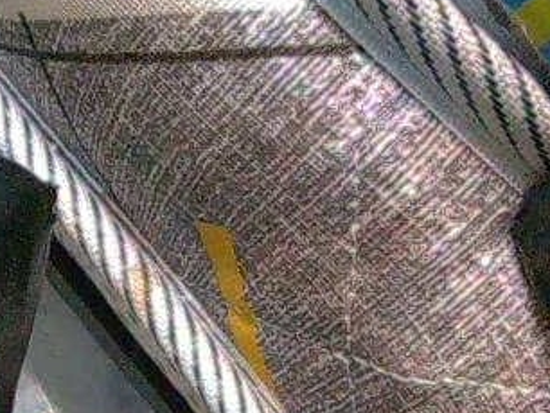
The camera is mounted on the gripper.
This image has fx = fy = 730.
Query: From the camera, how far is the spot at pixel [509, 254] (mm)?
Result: 102 mm
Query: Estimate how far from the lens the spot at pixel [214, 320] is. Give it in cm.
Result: 12.9 cm
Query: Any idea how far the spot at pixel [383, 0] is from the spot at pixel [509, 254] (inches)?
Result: 1.5 in
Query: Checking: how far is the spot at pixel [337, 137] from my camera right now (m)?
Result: 0.100 m
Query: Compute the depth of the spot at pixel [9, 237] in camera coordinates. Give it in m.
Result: 0.081 m
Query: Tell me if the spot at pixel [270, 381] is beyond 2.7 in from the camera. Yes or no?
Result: yes
